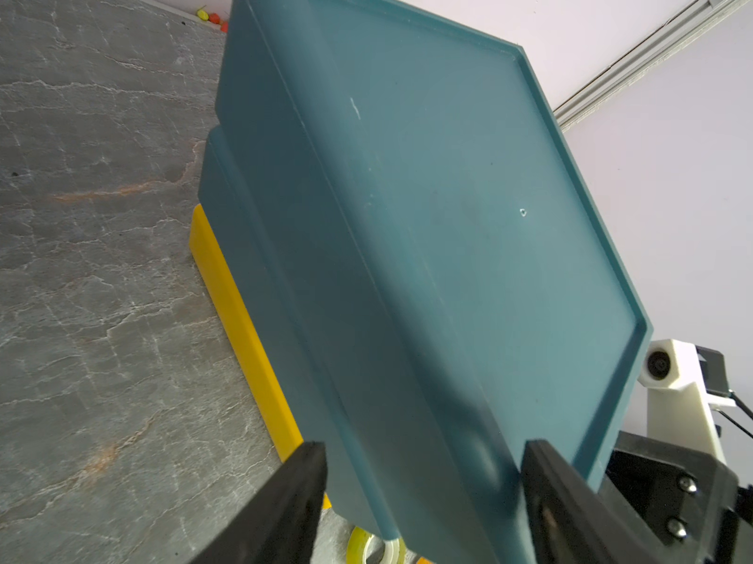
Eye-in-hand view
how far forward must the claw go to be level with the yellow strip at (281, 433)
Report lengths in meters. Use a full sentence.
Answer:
The forward distance from the fingertips along the gripper's pointing direction to the yellow strip at (281, 433) is 0.098 m.
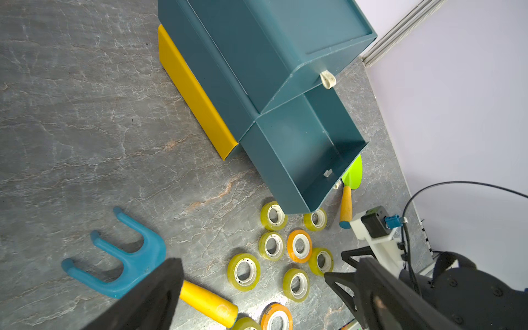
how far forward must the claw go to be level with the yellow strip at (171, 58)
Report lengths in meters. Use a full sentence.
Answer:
The forward distance from the fingertips along the gripper's pointing direction to the yellow strip at (171, 58) is 0.265 m.
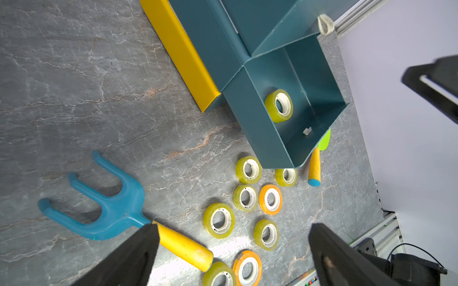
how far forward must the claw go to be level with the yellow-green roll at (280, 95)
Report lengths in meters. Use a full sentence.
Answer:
The forward distance from the fingertips along the gripper's pointing direction to the yellow-green roll at (280, 95) is 0.201 m.
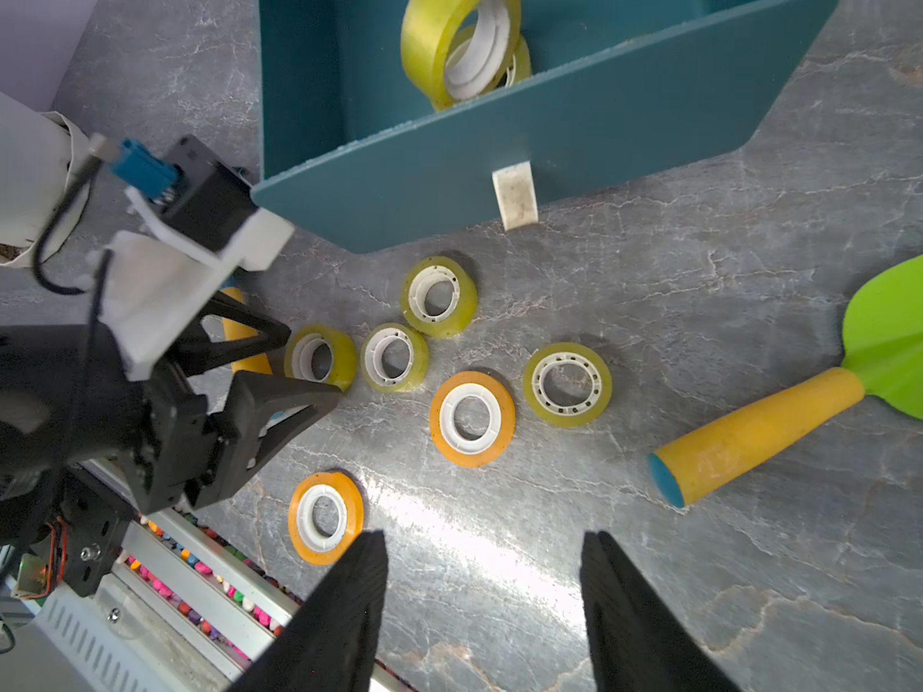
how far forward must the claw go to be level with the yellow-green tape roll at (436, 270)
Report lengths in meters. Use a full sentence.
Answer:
The forward distance from the fingertips along the gripper's pointing direction to the yellow-green tape roll at (436, 270) is 0.182 m.
